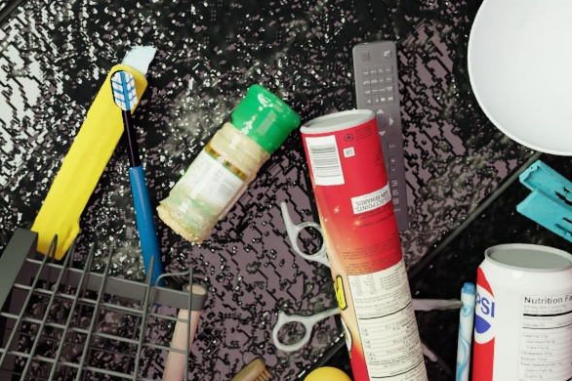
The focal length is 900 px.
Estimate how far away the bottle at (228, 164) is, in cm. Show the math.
Opposite edges: (280, 98), (173, 230)
Physical span ≈ 11.4 cm
Span in pixels = sqrt((280 - 173)^2 + (230 - 98)^2) = 170 px
Distance from the camera = focal length * physical span / span in pixels = 900 * 11.4 / 170 = 60.4 cm
